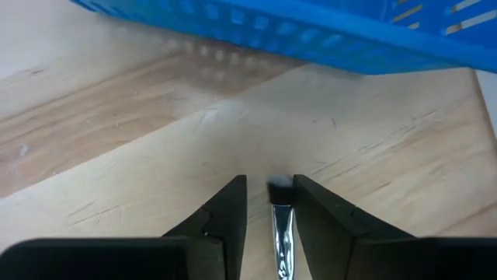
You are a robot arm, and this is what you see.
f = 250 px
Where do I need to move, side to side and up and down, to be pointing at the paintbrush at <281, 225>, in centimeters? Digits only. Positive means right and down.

(+0.4, +1.7)

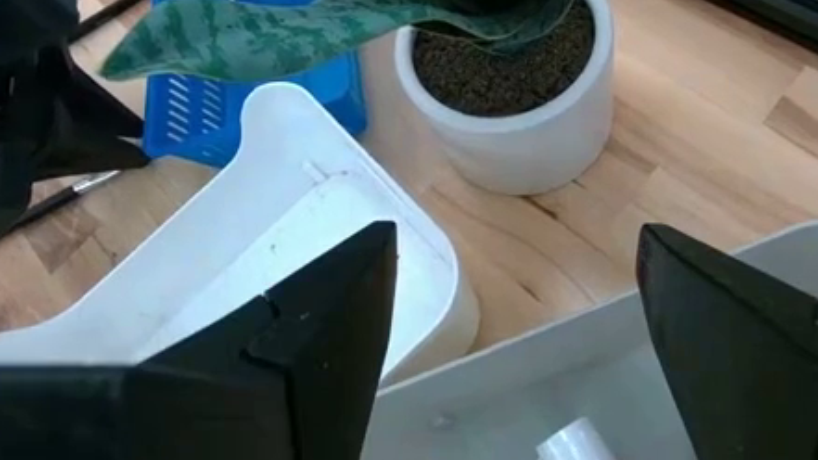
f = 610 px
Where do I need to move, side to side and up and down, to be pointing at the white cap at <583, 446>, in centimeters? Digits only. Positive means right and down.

(+3.4, +12.8)

